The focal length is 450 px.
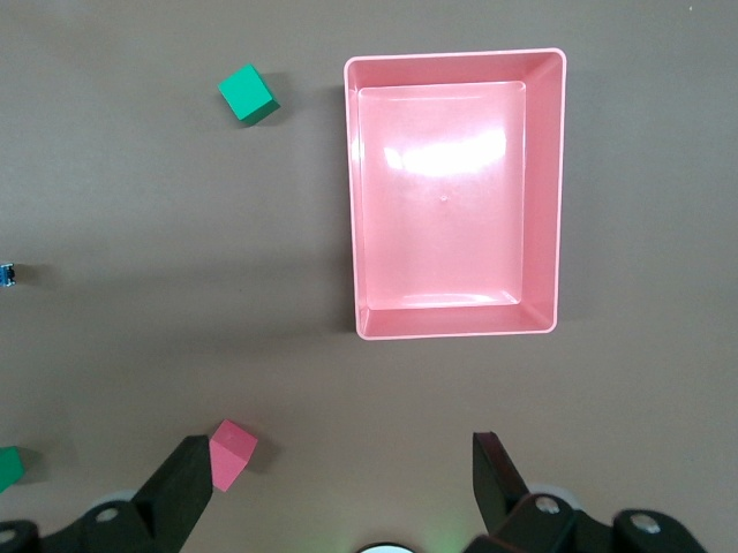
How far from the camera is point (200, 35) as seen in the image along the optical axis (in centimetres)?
56.4

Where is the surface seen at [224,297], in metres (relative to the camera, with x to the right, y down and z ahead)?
(-0.209, 0.028, 0.632)

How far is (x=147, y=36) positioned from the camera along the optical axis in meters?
0.566

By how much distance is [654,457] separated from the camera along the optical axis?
0.671 meters

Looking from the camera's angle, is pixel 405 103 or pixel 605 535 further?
pixel 405 103

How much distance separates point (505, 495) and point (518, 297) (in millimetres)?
538

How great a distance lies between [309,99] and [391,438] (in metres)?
0.495

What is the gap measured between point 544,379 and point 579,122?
1.177ft

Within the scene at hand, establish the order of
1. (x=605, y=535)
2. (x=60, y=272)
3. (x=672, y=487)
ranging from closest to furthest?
(x=605, y=535), (x=60, y=272), (x=672, y=487)

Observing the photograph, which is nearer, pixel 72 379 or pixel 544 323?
pixel 544 323

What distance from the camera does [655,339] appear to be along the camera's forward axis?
633 mm

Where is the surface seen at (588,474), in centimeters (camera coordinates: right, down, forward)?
(33.2, 30.0, 67.8)

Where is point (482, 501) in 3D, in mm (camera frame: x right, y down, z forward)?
(34, 69, 136)

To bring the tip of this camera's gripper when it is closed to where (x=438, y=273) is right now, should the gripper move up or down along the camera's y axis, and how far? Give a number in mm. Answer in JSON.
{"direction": "up", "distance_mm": 66}

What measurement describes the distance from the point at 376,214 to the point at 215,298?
0.846ft

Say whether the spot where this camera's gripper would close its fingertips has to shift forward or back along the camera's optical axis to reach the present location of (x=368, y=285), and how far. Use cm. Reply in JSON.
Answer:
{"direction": "forward", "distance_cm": 46.1}

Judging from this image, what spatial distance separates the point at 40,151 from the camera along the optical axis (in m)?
0.596

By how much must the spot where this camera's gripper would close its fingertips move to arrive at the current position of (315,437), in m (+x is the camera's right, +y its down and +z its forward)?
(-0.075, 0.181, 0.509)

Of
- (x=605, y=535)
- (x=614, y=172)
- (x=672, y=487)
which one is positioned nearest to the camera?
(x=605, y=535)

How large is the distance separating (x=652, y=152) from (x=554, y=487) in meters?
0.508

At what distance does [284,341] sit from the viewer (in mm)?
644

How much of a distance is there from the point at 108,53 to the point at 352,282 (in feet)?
1.425

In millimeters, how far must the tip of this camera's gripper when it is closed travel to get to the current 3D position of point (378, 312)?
458

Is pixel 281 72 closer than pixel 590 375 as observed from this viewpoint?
Yes

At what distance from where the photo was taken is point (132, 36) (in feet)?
1.857

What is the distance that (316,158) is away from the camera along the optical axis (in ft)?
1.945

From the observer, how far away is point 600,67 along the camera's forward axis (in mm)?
564
